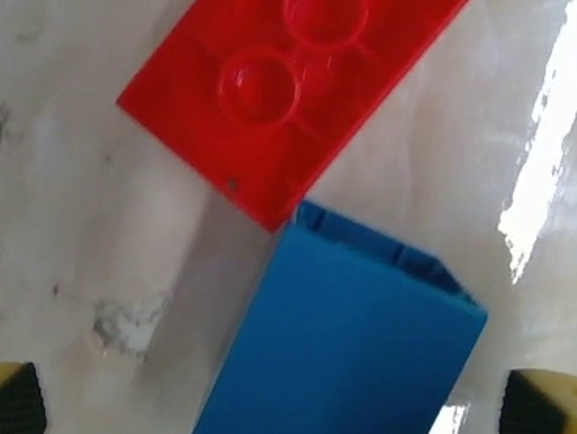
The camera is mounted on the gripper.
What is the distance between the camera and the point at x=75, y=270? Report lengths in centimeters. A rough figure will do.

Around 12 cm.

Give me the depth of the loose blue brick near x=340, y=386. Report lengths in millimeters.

It's about 90 mm away.

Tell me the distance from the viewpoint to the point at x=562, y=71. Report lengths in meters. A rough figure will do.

I'd say 0.11 m.

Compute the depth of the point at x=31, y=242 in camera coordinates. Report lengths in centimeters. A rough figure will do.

Looks like 12 cm.

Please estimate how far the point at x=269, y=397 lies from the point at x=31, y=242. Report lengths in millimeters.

It comes to 60 mm.

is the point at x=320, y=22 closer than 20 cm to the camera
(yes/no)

yes

